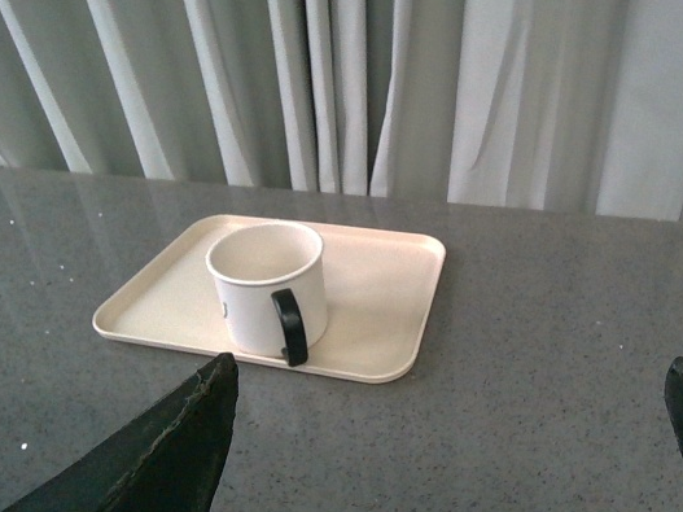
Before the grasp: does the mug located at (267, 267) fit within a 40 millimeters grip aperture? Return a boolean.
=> False
